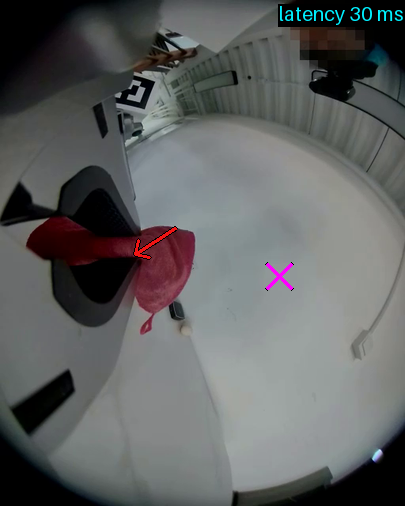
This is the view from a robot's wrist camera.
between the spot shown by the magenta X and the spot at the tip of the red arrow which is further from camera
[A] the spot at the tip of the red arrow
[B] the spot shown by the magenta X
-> B
